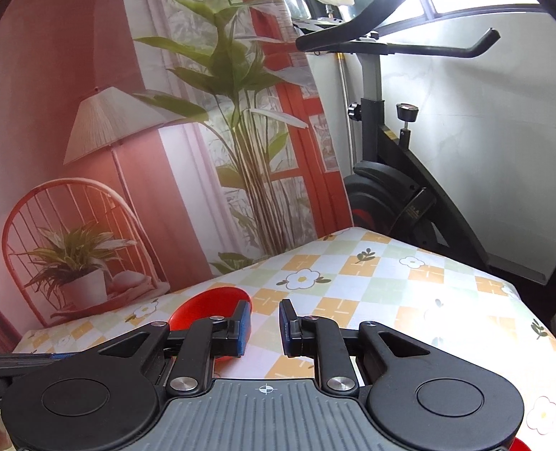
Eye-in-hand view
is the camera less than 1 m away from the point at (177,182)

Yes.

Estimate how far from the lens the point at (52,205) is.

Roughly 44 cm from the viewpoint.

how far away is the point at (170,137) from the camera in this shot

The point at (170,137) sits about 52 cm away.

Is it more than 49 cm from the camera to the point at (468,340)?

No.

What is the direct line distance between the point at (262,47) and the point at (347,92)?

Approximately 56 cm.

